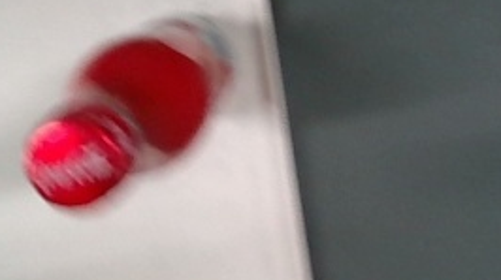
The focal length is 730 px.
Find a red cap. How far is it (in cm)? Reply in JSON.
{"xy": [80, 153], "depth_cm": 22.3}
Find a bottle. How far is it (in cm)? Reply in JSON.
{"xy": [144, 96], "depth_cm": 25.3}
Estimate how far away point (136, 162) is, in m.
0.237
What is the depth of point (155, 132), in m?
0.251
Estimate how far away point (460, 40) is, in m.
0.374
